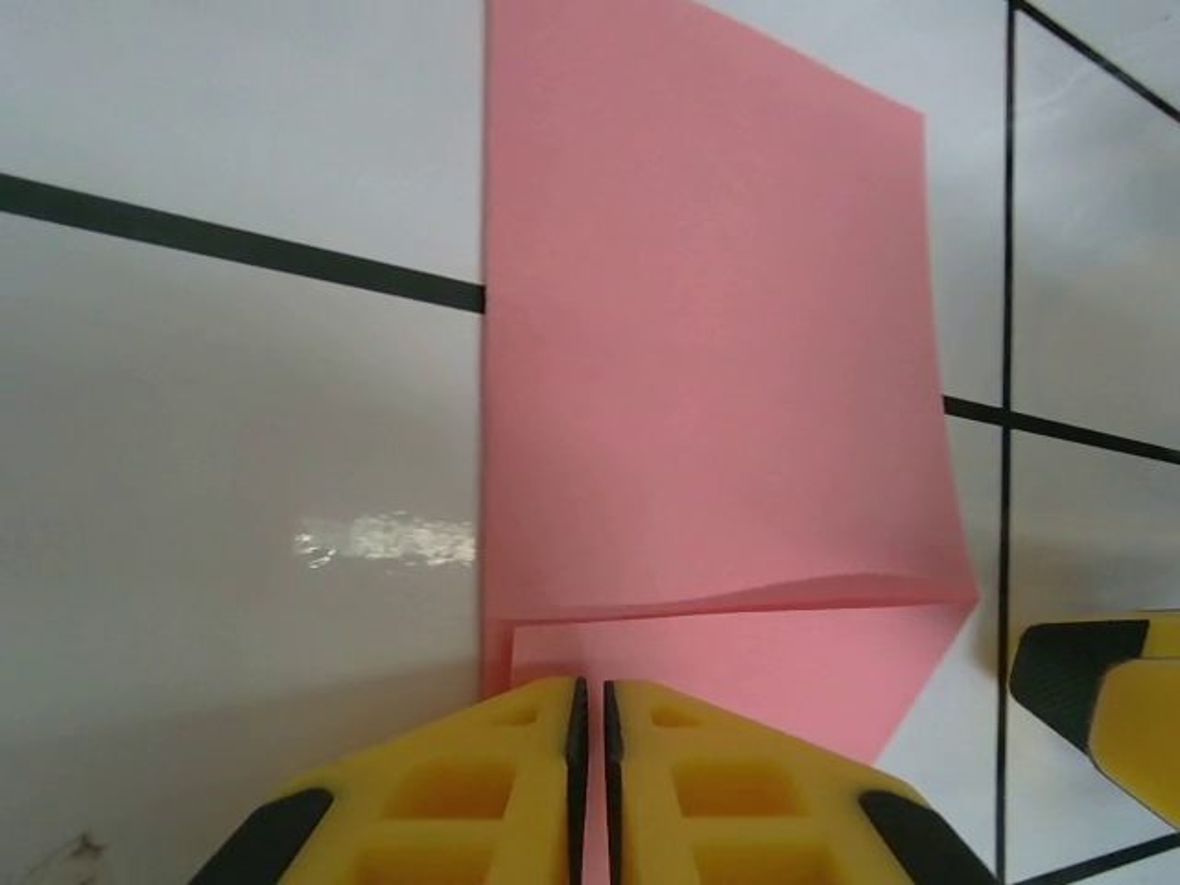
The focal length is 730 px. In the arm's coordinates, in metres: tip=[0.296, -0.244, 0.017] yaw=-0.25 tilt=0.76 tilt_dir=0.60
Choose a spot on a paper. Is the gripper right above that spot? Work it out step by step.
Paper: at (714, 432)
Where the gripper would land: (560, 695)
Gap right in the picture ≈ 0.027 m
Gap up in the picture ≈ 0.038 m
Picture right, in the arm's axes = (cos(yaw), sin(yaw)) = (cos(-0.25), sin(-0.25)) = (0.969, -0.247)
Picture up, in the arm's axes = (-sin(yaw), cos(yaw)) = (0.247, 0.969)
Move = gap right · picture right + gap up · picture up = 0.027 · (0.969, -0.247) + 0.038 · (0.247, 0.969) = (0.036, 0.030) m
Goal = tip + move = (0.296, -0.244) + (0.036, 0.030) = (0.332, -0.214) m
Length of the move = √(0.036² + 0.030²) = 0.047 m
Lined up (within 0.02 m)? 0.047 ≥ 0.02, so no
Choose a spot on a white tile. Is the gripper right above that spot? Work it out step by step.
White tile: at (321, 124)
Where the gripper would land: (560, 695)
Gap right in the picture ≈ -0.034 m
Gap up in the picture ≈ 0.074 m
Picture right, in the arm's axes = (cos(yaw), sin(yaw)) = (cos(-0.25), sin(-0.25)) = (0.969, -0.247)
Picture up, in the arm's axes = (-sin(yaw), cos(yaw)) = (0.247, 0.969)
Move = gap right · picture right + gap up · picture up = -0.034 · (0.969, -0.247) + 0.074 · (0.247, 0.969) = (-0.015, 0.080) m
Goal = tip + move = (0.296, -0.244) + (-0.015, 0.080) = (0.281, -0.164) m
Length of the move = √((-0.015)² + 0.080²) = 0.081 m
Lined up (within 0.02 m)? 0.081 ≥ 0.02, so no
